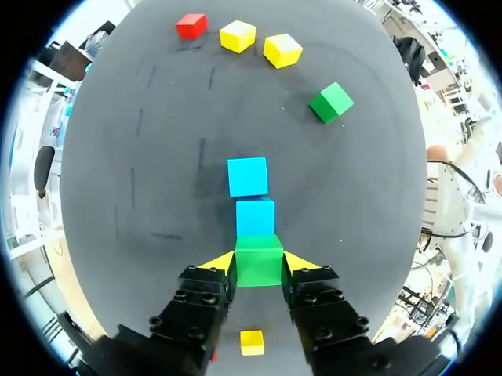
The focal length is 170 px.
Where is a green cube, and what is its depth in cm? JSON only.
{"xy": [333, 101], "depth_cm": 13.1}
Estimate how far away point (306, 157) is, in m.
0.162
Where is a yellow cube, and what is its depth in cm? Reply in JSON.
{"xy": [288, 55], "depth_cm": 13.0}
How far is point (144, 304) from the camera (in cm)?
15.2
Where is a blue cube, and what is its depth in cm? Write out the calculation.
Position in the image: (248, 180)
Opposite edges: (228, 178), (266, 175)
Apparent size = √((266 - 228)² + (178 - 175)²) = 38 px
True size ≈ 3.0 cm
Distance from the camera = focal length · true size / apparent size = 170 · 3.0 / 38 = 13.4 cm
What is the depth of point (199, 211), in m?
0.155
